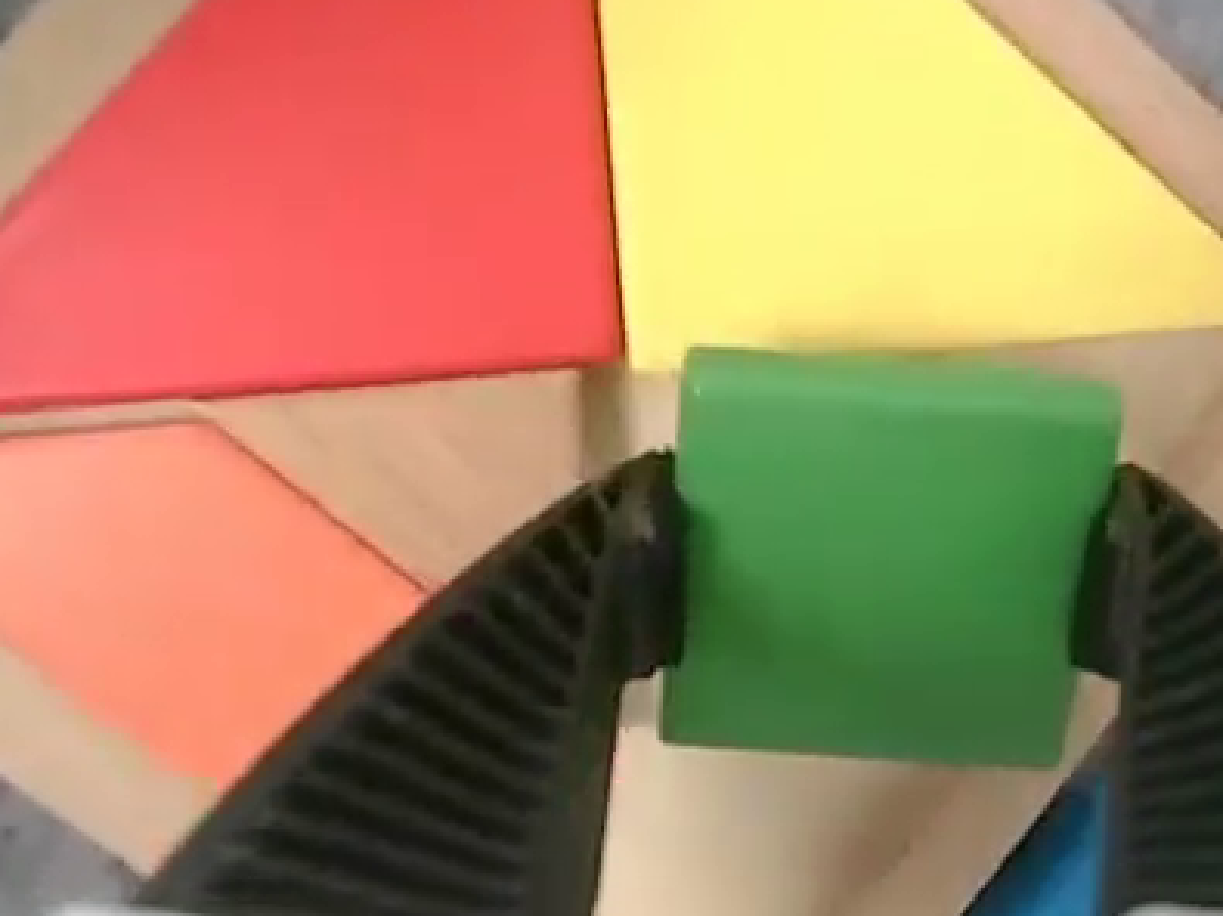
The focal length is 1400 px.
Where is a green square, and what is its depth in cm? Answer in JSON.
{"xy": [890, 512], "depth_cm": 11.9}
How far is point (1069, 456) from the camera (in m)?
0.118
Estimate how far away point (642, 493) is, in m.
0.115
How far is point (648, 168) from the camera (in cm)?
13.5
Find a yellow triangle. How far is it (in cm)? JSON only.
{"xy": [846, 171], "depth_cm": 13.8}
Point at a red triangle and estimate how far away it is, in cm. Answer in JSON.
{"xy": [345, 187], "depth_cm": 13.0}
